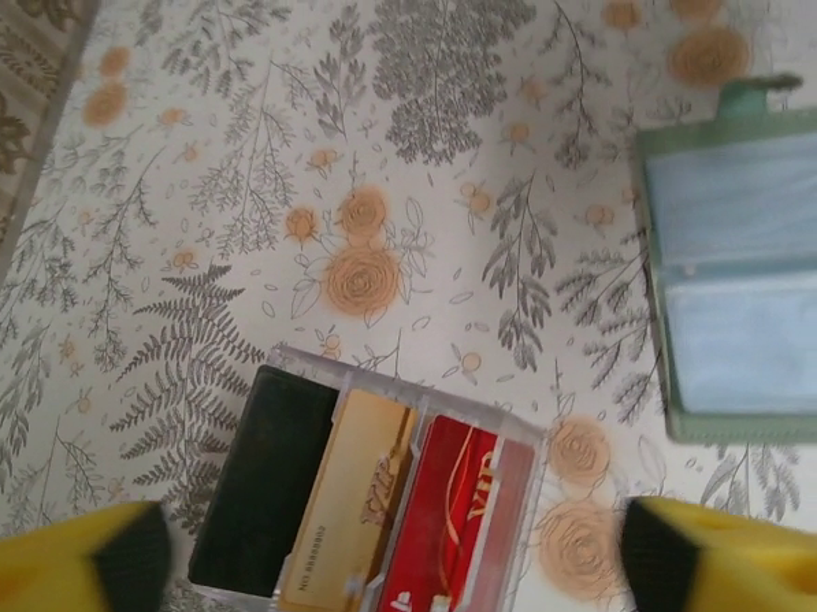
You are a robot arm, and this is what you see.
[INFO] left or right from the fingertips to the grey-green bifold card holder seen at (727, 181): Right.
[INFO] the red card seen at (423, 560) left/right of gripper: Right.
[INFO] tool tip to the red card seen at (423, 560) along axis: 3.0 inches.
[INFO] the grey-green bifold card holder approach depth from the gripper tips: 7.6 inches.
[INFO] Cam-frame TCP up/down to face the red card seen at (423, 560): Down.
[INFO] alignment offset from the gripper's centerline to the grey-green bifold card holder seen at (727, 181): Right 6.5 inches, then up 1.0 inches.
